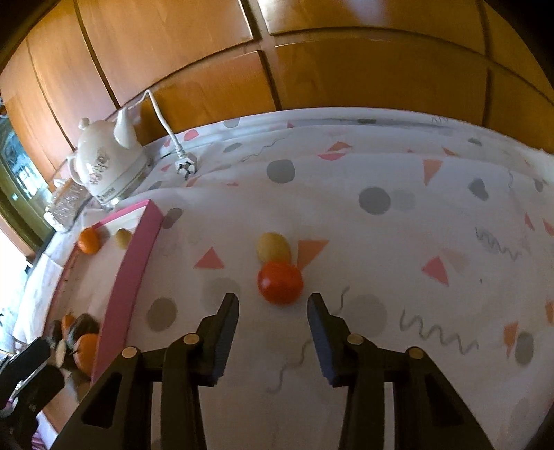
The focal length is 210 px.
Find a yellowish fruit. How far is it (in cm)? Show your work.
Location: (273, 246)
Opposite edges: (256, 249), (290, 247)
Size in pixels = √((290 - 256)² + (249 - 247)²) = 34 px
Actual size ≈ 2.4 cm
Distance from the camera = focal length × actual size / size in pixels = 210 × 2.4 / 34 = 14.8 cm
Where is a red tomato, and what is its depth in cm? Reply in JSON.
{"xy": [279, 282], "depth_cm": 12.8}
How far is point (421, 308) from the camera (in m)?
0.11
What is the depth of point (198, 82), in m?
0.29
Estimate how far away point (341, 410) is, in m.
0.09
